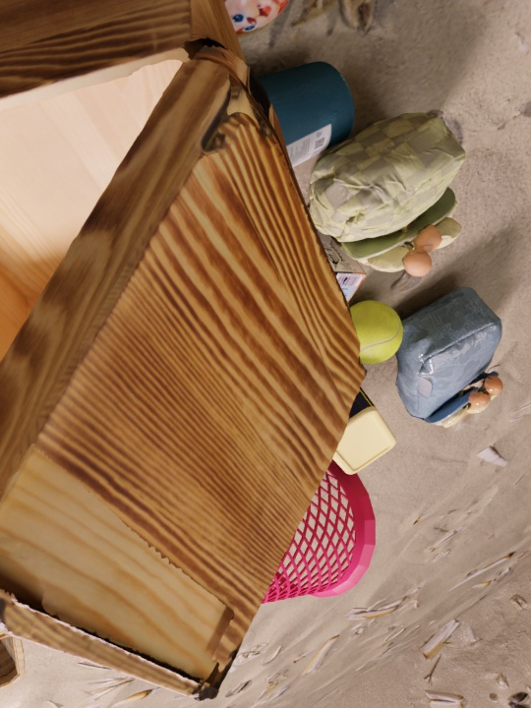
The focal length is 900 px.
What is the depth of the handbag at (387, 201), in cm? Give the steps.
Edges: (389, 118), (389, 273)
Actual size ≈ 11.9 cm
Apparent size = 273 - 118 = 155 px
Depth = focal length × actual size / apparent size = 900 × 11.9 / 155 = 69.1 cm
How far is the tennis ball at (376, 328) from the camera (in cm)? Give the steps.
Edges: (369, 299), (383, 362)
Actual size ≈ 6.5 cm
Apparent size = √((383 - 369)² + (362 - 299)²) = 65 px
Depth = focal length × actual size / apparent size = 900 × 6.5 / 65 = 90.0 cm
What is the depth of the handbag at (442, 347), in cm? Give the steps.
Edges: (447, 293), (447, 420)
Actual size ≈ 14.4 cm
Apparent size = 420 - 293 = 127 px
Depth = focal length × actual size / apparent size = 900 × 14.4 / 127 = 102.0 cm
